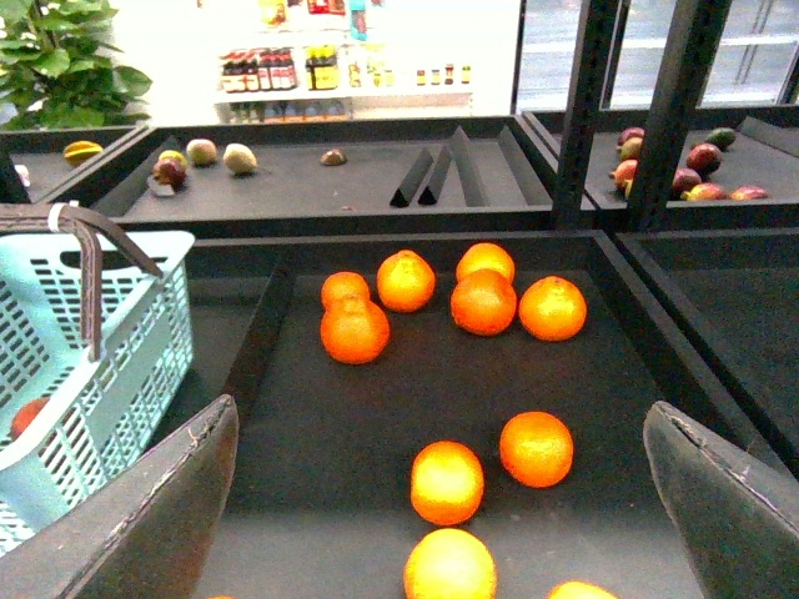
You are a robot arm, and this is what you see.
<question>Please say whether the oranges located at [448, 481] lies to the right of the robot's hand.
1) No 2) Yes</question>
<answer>2</answer>
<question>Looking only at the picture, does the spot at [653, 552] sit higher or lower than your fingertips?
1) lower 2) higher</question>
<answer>1</answer>
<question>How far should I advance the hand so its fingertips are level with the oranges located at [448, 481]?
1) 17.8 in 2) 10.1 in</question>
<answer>2</answer>
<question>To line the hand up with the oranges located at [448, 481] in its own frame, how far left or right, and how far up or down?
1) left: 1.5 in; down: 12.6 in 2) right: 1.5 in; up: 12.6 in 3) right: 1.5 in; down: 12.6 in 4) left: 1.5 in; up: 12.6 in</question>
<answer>3</answer>
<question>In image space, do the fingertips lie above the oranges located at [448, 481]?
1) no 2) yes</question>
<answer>2</answer>
